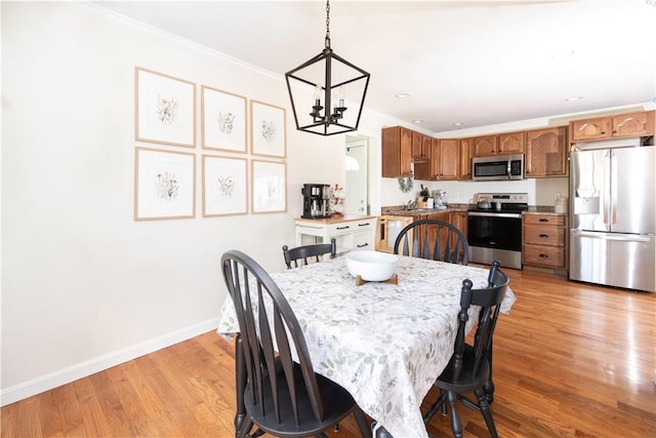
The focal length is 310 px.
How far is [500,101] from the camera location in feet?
13.3

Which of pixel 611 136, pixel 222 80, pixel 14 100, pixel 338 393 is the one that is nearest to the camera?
pixel 338 393

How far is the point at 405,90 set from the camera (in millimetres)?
3633

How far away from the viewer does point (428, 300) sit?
1.32m

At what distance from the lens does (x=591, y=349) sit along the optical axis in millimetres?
2369

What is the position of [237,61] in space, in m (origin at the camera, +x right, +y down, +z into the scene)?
(-0.81, -1.42, 2.81)

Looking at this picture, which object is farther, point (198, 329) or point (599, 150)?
point (599, 150)

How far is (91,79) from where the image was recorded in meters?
2.05

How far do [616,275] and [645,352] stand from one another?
1.91m

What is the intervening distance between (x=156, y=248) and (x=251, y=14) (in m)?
1.81

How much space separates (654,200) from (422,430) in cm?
444

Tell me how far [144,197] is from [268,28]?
1.53 m

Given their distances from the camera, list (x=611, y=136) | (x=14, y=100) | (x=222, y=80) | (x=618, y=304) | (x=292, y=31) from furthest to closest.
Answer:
(x=611, y=136) → (x=618, y=304) → (x=222, y=80) → (x=292, y=31) → (x=14, y=100)

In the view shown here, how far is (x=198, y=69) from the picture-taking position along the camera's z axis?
2572mm

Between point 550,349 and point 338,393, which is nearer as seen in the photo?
point 338,393

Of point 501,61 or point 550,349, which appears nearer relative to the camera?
point 550,349

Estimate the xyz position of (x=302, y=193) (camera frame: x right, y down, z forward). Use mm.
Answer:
(-273, -279, 3404)

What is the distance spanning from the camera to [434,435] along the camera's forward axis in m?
1.54

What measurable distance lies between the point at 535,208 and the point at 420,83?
10.5ft

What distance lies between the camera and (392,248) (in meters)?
4.50

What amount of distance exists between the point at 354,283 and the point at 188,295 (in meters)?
1.71

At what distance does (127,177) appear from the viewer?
2.22 meters

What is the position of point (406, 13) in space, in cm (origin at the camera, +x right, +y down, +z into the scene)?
(53, -138, 211)
